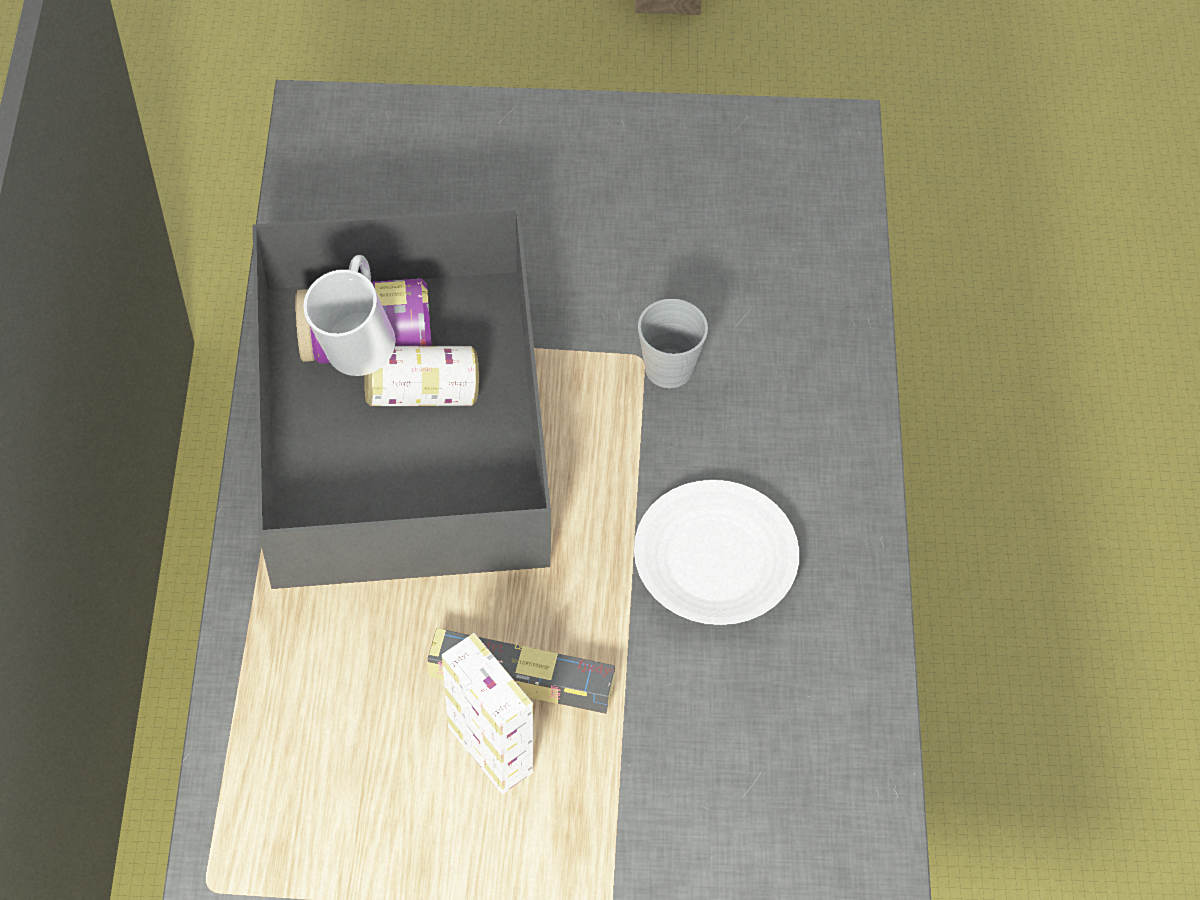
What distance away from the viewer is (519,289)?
241.5 centimetres

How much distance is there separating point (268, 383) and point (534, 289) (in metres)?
0.334

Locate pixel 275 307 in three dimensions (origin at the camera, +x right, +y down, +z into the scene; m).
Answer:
(-0.377, -0.166, 2.419)

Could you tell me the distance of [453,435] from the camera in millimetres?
2333

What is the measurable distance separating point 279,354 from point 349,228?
0.167m

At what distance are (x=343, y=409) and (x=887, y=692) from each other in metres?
0.682

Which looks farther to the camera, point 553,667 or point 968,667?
point 968,667

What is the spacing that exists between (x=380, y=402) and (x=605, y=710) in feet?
1.420

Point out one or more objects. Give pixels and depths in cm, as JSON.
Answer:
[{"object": "box", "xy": [539, 672], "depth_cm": 213.6}, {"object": "cup", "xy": [671, 341], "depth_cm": 239.1}]

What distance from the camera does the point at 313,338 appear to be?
2.317 m

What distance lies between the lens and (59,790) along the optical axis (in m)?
2.384

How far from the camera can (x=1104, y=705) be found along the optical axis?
284.8cm

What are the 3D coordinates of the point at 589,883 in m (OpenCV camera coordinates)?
(-0.010, 0.430, 2.064)

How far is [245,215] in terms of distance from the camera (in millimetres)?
3256

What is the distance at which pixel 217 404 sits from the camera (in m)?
3.069

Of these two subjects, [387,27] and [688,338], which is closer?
[688,338]

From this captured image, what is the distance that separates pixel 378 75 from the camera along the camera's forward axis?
341.5cm

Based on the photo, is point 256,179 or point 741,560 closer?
point 741,560
